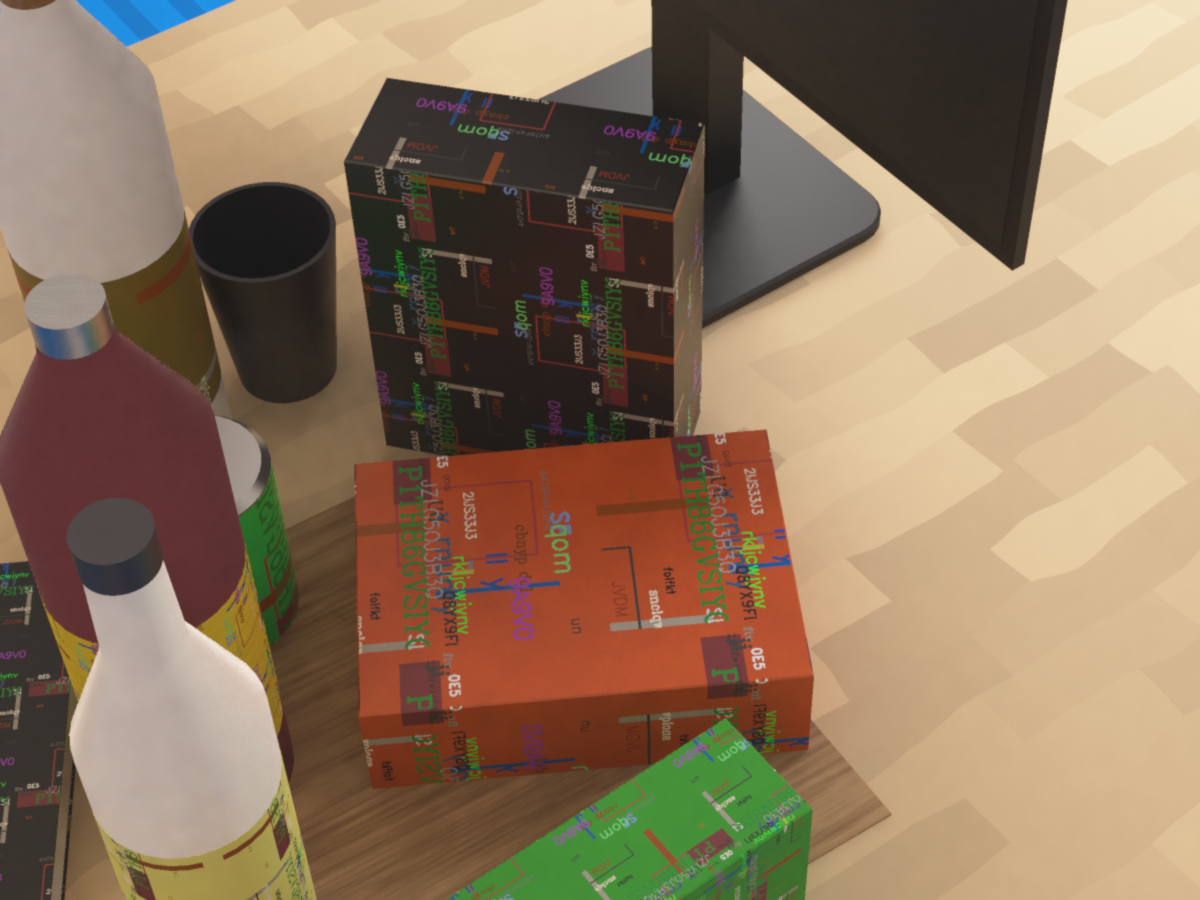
For this photo, is the box at (574, 608) or the bottle at (175, 734) closer to the camera? Use a full sentence.
Answer:
Of the bottle at (175, 734) and the box at (574, 608), the one nearer the lens is the bottle.
Please report the distance between the lens and the cup at (281, 309). Use a full sentence.
Answer:
From where the picture was taken, the cup at (281, 309) is about 1127 mm away.
Could you estimate how far pixel (610, 645) is from the camera? Use a full sentence.
Answer:
Pixel (610, 645) appears at a camera distance of 997 mm.
How far is the bottle at (175, 734) away from the box at (574, 608)? Use a full sentence.
Answer:
Between the bottle at (175, 734) and the box at (574, 608), the distance is 269 mm.
